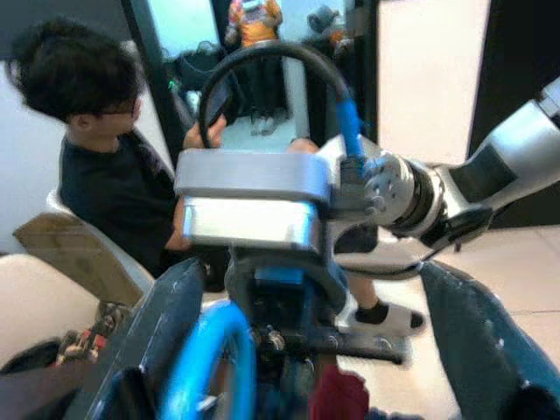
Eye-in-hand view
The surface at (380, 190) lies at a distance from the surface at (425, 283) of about 11.8 cm.
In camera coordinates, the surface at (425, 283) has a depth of 10.9 cm.
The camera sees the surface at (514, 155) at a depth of 27.1 cm.
